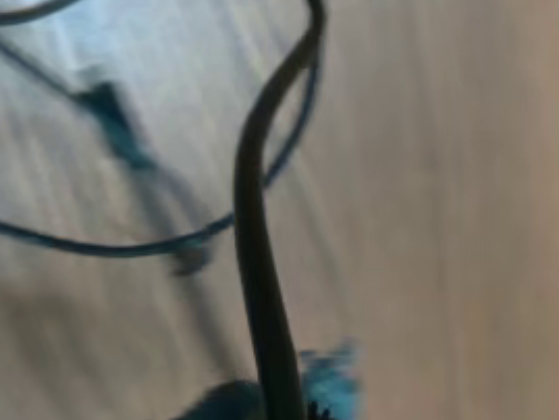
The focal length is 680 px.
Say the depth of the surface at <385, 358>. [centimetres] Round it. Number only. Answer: 54
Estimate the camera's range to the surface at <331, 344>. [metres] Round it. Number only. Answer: 0.50
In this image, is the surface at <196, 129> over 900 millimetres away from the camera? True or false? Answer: false
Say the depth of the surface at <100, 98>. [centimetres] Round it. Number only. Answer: 36
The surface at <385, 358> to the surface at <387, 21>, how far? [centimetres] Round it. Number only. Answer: 26
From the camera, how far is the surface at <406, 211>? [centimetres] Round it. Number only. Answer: 49
